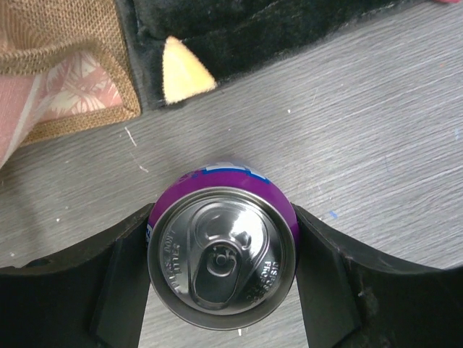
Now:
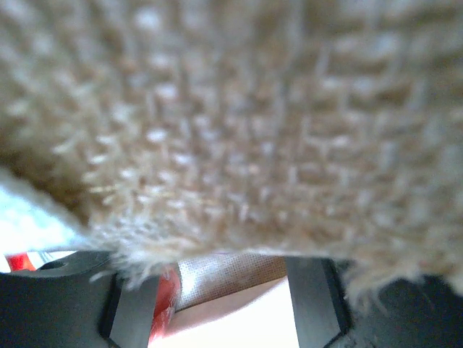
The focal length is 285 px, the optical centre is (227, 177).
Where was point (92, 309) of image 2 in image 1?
on the gripper
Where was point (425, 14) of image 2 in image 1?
out of view
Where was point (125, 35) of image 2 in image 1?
out of view
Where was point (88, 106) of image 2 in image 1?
out of view
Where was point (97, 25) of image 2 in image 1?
out of view
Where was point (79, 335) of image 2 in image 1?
on the gripper
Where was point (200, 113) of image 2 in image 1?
out of view
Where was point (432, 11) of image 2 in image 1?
out of view
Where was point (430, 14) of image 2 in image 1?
out of view
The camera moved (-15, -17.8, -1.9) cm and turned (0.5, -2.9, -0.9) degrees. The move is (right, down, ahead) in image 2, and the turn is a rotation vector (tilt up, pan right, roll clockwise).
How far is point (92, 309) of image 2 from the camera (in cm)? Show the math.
Match in image 1: it moves with the camera, so can't triangulate
Depth ≈ 3.1 cm
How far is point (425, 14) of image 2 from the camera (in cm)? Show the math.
Match in image 1: out of view, so can't triangulate
Depth ≈ 1.2 cm
